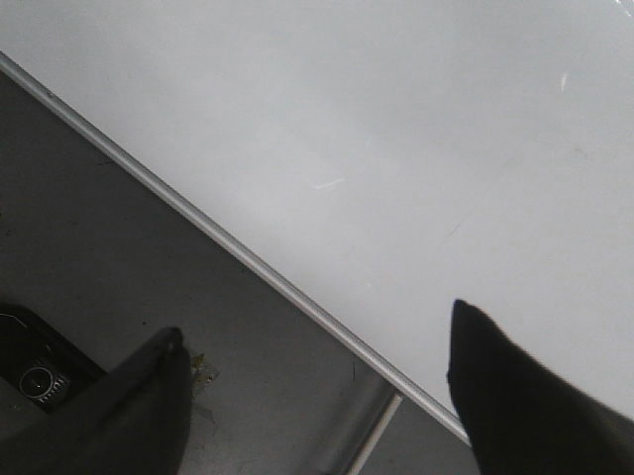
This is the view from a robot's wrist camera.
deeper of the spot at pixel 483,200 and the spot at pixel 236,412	The spot at pixel 236,412
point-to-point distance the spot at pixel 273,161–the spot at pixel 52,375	68.3 cm
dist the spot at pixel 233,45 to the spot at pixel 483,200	21.7 cm
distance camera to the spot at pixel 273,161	40.2 cm
